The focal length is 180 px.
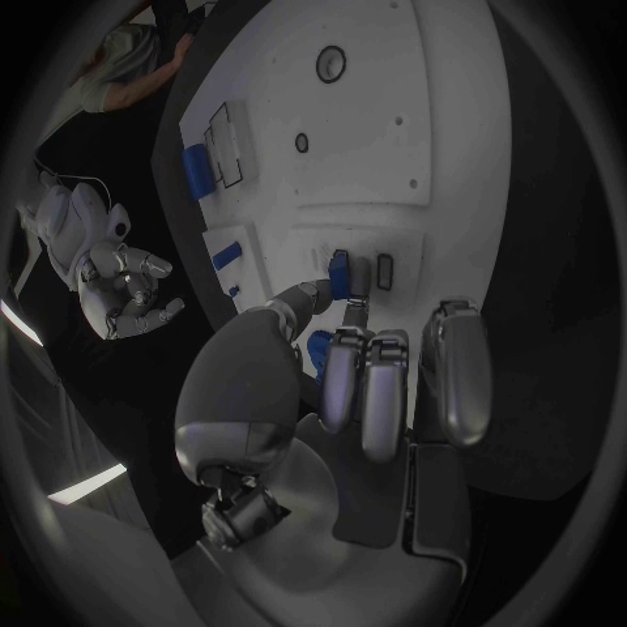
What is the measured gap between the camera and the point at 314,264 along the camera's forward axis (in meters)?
0.163

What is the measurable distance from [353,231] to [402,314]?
0.070 m

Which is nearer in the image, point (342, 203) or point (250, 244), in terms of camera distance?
point (342, 203)

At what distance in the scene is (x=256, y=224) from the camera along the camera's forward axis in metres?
0.192

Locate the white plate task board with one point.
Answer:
[392, 131]

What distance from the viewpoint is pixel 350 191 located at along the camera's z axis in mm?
109

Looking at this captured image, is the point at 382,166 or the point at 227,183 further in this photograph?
the point at 227,183

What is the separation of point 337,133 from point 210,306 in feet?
1.781

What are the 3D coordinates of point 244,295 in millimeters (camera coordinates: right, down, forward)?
(-117, -24, 273)

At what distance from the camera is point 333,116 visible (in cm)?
8.7

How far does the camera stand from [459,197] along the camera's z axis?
77 millimetres

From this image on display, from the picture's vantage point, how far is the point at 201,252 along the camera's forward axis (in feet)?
1.146

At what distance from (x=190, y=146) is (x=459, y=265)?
303 millimetres

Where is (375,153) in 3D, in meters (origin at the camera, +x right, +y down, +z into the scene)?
(0.036, -0.079, 0.087)

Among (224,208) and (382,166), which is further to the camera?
(224,208)

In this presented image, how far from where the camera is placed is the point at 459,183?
2.87 inches

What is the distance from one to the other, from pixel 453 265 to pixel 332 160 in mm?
102

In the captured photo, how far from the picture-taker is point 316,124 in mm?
96
